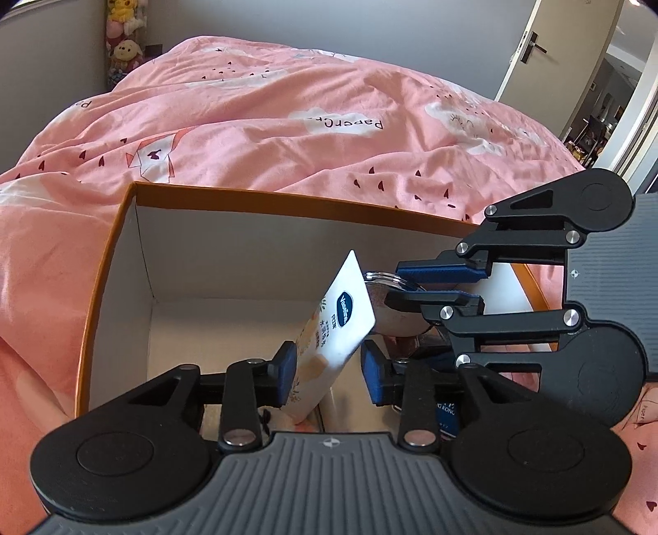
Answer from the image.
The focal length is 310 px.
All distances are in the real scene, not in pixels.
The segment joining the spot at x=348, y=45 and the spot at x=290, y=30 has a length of 14.5 in.
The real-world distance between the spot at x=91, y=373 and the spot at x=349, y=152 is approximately 17.1 in.
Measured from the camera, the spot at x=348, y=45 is 58.6 in away.
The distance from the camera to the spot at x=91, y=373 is 3.4 in.
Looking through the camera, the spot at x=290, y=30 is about 54.9 in away.
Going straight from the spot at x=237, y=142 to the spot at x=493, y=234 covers 12.4 in.
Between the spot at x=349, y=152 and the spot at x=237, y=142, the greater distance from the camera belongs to the spot at x=349, y=152.
